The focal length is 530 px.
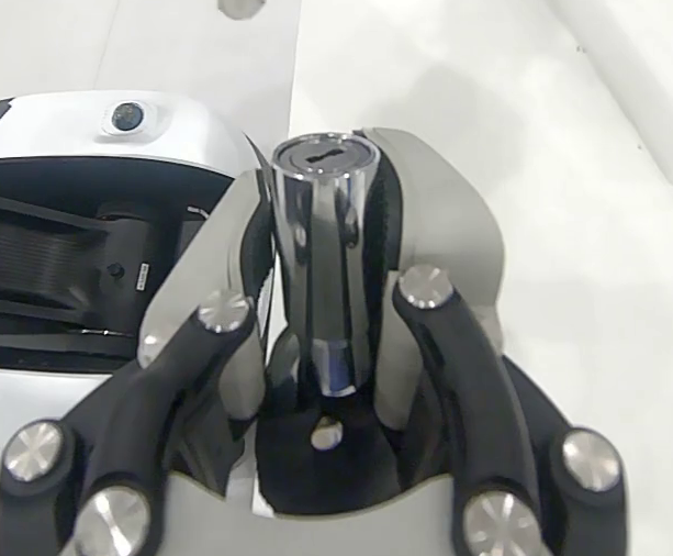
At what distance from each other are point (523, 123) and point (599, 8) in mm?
88

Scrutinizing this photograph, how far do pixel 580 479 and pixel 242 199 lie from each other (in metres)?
0.076

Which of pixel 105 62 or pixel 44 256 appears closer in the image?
pixel 44 256

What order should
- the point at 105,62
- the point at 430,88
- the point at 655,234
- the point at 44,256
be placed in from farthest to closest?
the point at 105,62 > the point at 44,256 > the point at 430,88 > the point at 655,234

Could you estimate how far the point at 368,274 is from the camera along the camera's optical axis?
0.356 feet

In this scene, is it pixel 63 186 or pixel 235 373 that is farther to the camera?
pixel 63 186

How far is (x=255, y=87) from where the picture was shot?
45.18 inches

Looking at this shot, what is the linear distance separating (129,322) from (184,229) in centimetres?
16.7

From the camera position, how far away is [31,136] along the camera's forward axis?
0.768 meters

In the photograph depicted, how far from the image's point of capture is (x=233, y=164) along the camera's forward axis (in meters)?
0.731

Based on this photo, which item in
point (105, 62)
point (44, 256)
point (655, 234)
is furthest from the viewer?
point (105, 62)

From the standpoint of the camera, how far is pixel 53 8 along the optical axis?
1320 mm

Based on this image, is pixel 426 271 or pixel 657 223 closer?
pixel 426 271

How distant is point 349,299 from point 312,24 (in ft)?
1.114

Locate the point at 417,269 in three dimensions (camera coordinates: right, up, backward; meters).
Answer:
(0.016, 0.002, -0.098)

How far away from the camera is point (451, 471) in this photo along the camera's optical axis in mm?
75

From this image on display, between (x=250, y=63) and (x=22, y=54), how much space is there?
0.699 meters

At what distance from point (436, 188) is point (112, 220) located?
824mm

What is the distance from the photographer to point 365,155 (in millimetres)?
107

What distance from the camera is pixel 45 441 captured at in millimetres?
75

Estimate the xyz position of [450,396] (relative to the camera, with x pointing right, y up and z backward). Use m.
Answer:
(0.017, -0.017, -0.082)

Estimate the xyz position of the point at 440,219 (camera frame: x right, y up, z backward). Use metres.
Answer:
(0.021, 0.012, -0.103)

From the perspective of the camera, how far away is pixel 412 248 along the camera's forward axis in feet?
0.336
